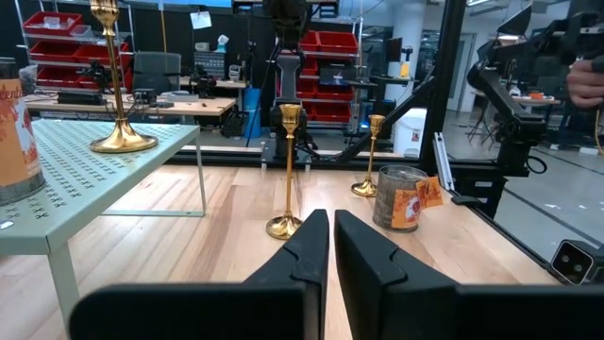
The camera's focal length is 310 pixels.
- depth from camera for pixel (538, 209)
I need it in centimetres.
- I'd estimate 269 centimetres.
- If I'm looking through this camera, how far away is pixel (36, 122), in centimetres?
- Maybe 43 centimetres.
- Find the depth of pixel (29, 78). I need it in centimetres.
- It's about 237 centimetres away.
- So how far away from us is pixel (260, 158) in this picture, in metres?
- Estimated at 0.77 metres.
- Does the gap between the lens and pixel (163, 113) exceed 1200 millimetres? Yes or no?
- yes
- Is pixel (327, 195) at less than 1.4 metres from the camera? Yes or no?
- yes
